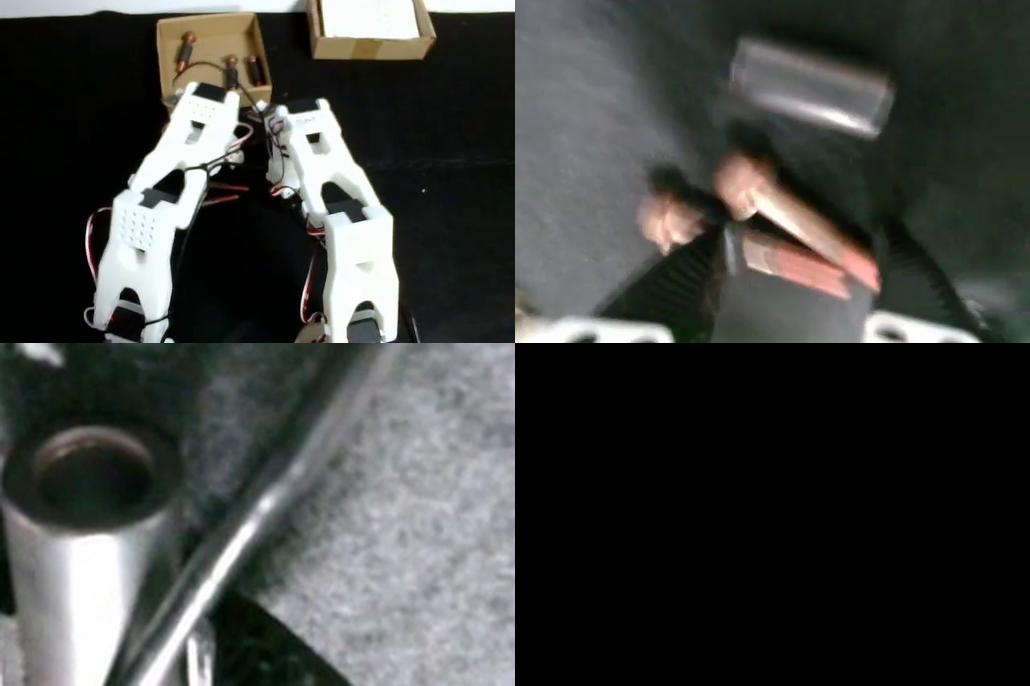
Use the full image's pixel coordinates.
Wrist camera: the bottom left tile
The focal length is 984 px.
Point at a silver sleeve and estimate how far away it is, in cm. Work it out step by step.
Location: (81, 567)
Edges: (12, 584), (169, 578)
Apparent span = √((169 − 12)² + (584 − 578)²) = 157 px
Physical span ≈ 1.8 cm
Distance from the camera = focal length × physical span / apparent span = 984 × 1.8 / 157 = 11.3 cm
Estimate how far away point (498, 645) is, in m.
0.128
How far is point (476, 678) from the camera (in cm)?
13.3
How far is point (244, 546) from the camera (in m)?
0.104
